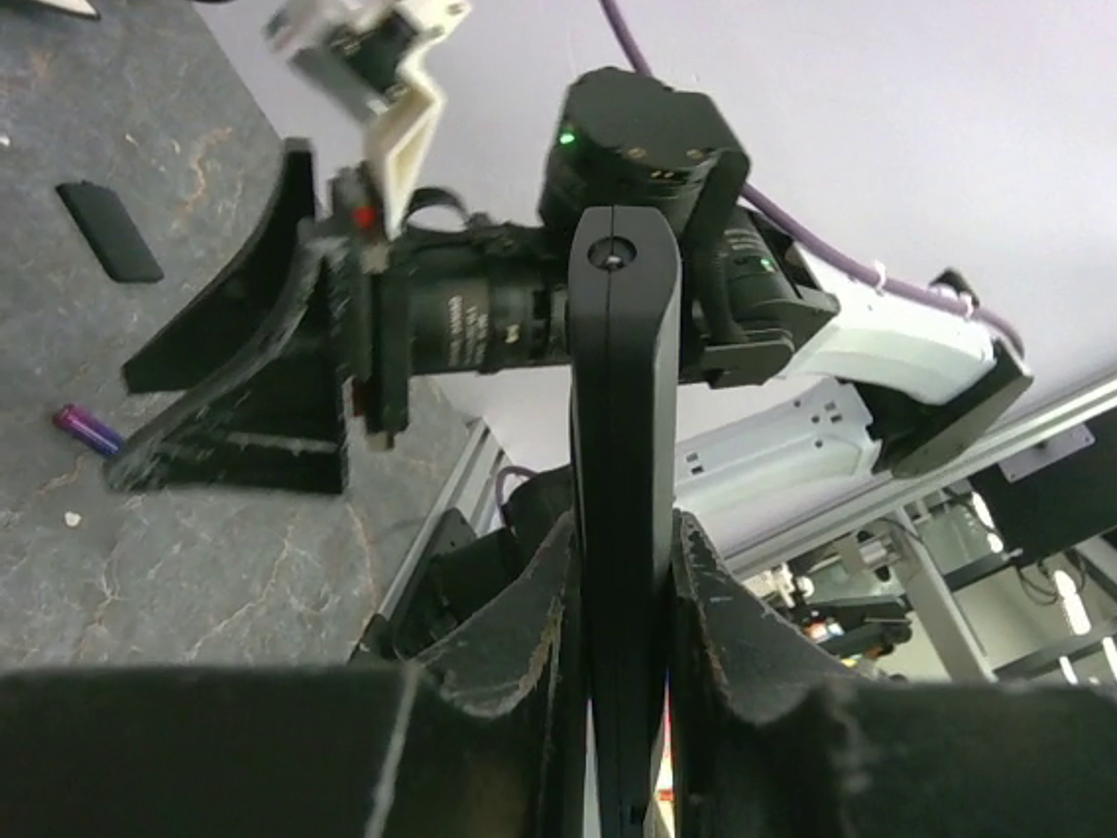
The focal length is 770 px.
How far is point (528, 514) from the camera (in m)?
0.529
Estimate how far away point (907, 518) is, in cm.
109.4
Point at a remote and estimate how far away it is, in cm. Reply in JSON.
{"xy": [111, 233], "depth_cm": 41.8}
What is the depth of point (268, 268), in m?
0.307
